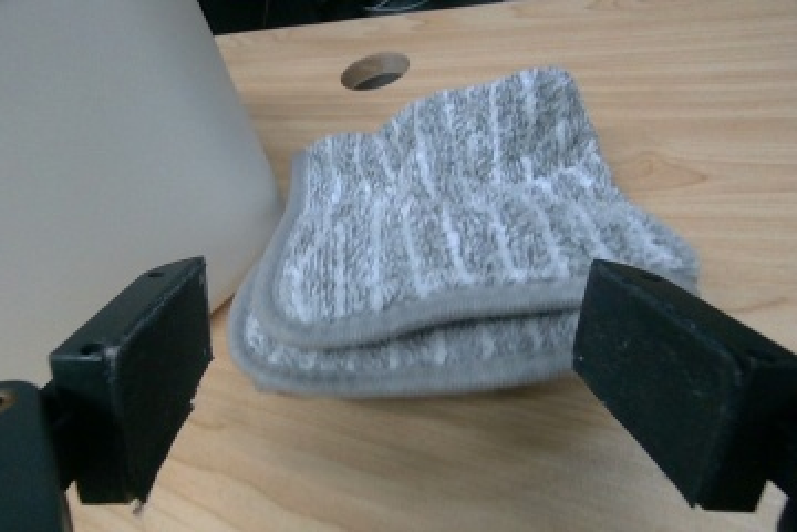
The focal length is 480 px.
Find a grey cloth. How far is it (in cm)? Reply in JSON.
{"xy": [412, 293], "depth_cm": 13.9}
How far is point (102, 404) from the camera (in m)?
0.066
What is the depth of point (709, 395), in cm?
6.6
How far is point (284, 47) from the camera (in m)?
0.409
